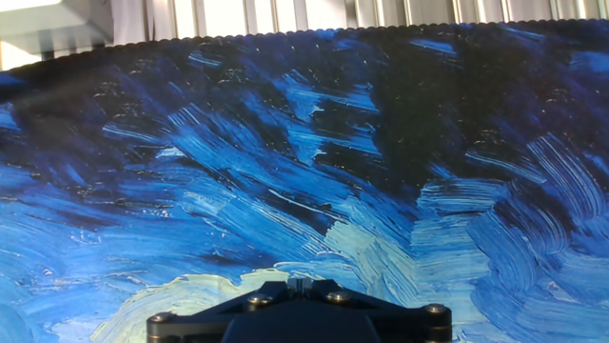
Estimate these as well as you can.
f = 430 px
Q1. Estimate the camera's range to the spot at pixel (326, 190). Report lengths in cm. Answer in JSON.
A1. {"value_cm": 32.6}

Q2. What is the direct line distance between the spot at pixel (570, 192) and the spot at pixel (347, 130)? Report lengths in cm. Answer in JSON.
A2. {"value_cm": 17.6}

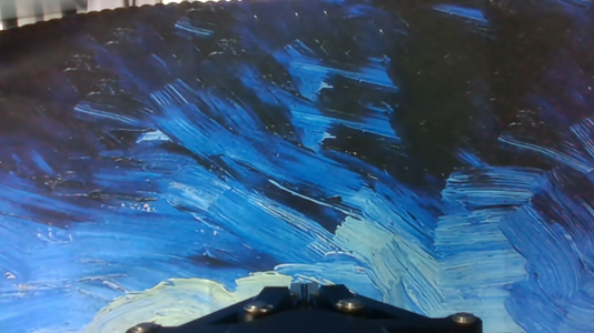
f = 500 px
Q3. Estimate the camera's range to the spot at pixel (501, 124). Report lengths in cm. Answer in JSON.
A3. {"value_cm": 32.5}

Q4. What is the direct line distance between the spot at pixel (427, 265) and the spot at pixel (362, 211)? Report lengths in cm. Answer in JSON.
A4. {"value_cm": 5.4}

